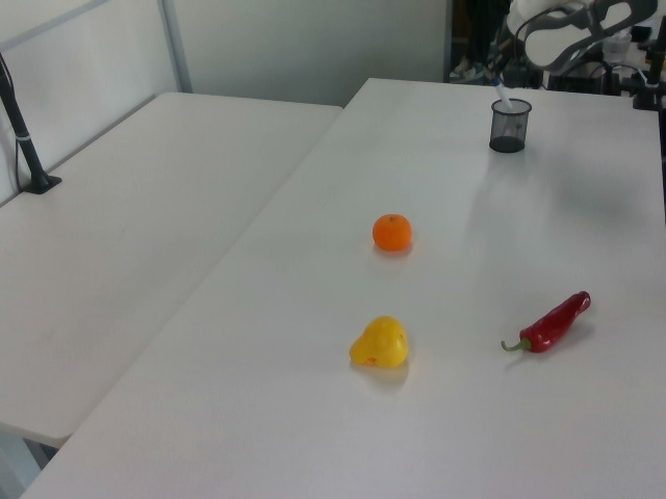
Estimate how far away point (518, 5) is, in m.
1.246
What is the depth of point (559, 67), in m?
1.151
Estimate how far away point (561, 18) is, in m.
1.107
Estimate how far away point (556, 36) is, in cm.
110.9
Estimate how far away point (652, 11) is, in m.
0.988
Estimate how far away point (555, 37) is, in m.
1.111
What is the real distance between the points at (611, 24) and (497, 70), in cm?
38.5
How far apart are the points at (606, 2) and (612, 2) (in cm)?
1.1
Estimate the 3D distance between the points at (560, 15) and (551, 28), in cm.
3.8
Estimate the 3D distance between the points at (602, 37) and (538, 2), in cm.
18.5
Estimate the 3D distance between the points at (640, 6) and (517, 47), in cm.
34.0
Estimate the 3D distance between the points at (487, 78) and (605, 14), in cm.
42.8
